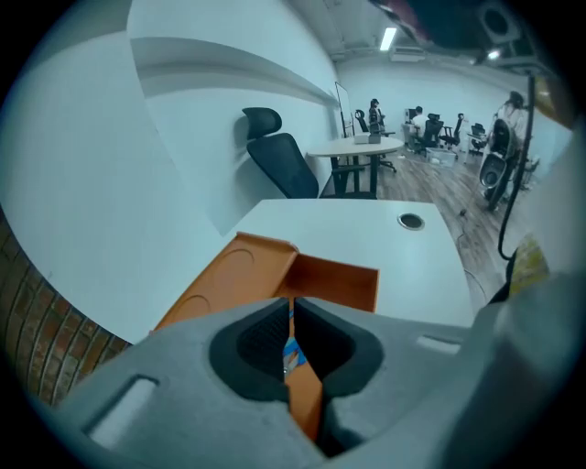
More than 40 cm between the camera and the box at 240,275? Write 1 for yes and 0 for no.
0
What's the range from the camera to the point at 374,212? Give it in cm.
32.1
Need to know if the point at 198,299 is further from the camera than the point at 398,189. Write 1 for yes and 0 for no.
0
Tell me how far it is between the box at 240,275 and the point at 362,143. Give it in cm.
145.8
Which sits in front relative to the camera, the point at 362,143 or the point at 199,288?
point at 199,288
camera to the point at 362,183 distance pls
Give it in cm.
184.2
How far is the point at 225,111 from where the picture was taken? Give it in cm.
52.0
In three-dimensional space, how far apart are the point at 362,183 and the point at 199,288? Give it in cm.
217.9
